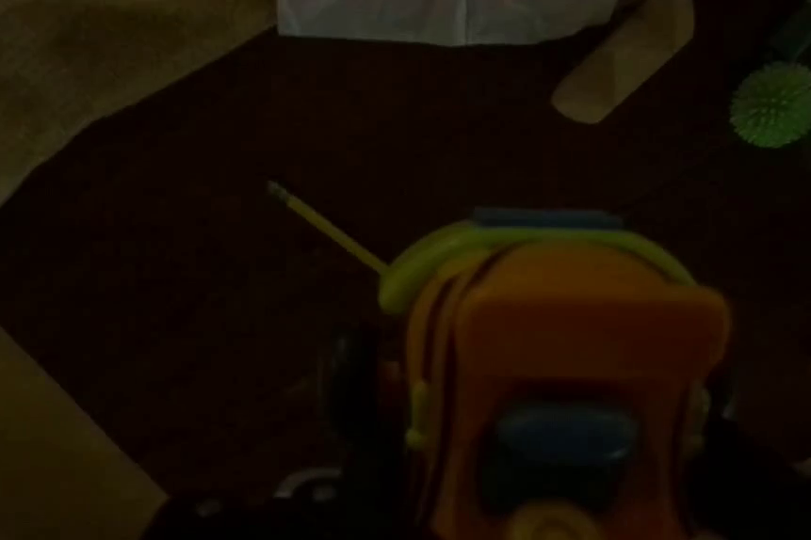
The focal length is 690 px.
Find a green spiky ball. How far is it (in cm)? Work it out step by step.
Position in the image: (777, 97)
Endpoints: (758, 69), (794, 140)
Size in pixels = √((794 − 758)² + (140 − 69)²) = 80 px
True size ≈ 3.8 cm
Distance from the camera = focal length × true size / size in pixels = 690 × 3.8 / 80 = 32.8 cm
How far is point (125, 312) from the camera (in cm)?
43.7
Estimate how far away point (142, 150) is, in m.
0.385
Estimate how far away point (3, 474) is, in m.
1.504
